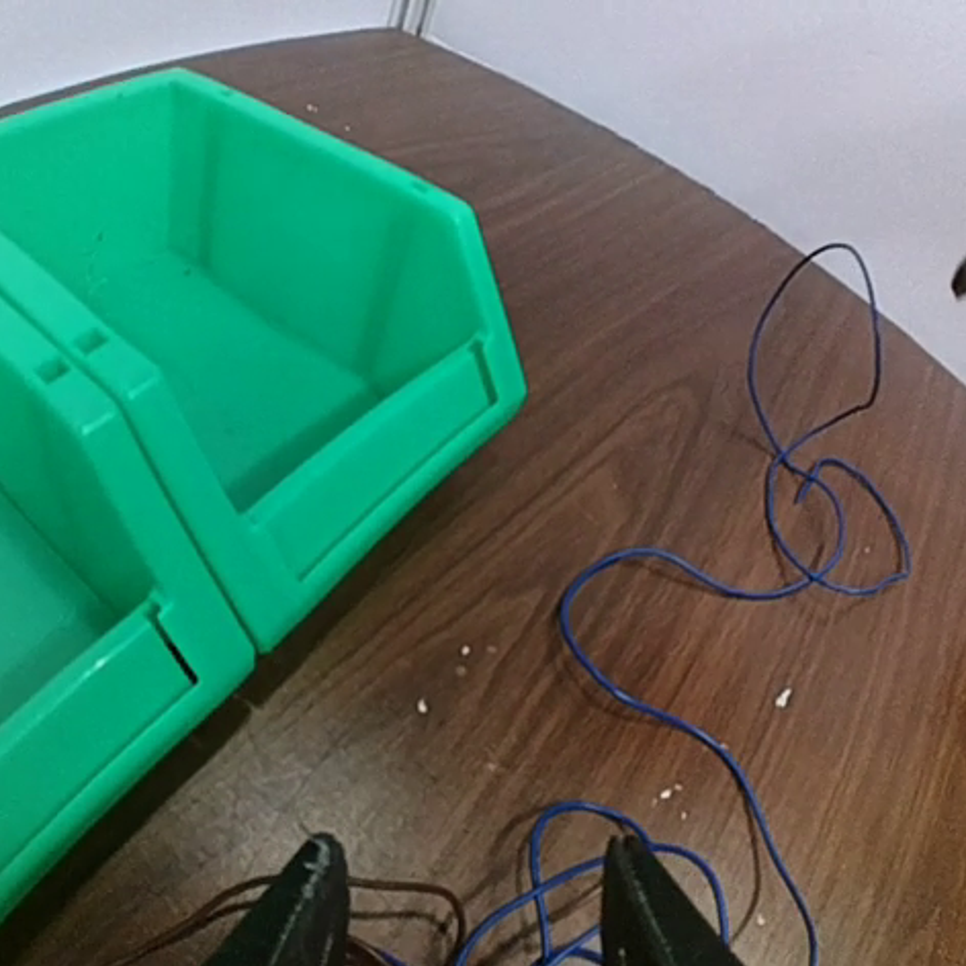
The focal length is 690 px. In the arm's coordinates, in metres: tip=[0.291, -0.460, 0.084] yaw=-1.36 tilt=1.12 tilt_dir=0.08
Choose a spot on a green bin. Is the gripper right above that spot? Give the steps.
Green bin: at (275, 295)
Going straight down, the gripper lands at: (397, 910)
Gap right in the picture ~ -0.064 m
Gap up in the picture ~ 0.195 m
Picture right, in the arm's axes = (cos(yaw), sin(yaw)) = (cos(-1.36), sin(-1.36)) = (0.209, -0.978)
Picture up, in the arm's axes = (-sin(yaw), cos(yaw)) = (0.978, 0.209)
Move = gap right * picture right + gap up * picture up = -0.064 * (0.209, -0.978) + 0.195 * (0.978, 0.209) = (0.177, 0.103) m
Target = tip + move = (0.291, -0.460) + (0.177, 0.103) = (0.468, -0.357) m
Distance to move = sqrt(0.177**2 + 0.103**2) = 0.205 m
Lined up (within 0.02 m)? 0.205 >= 0.02, so no
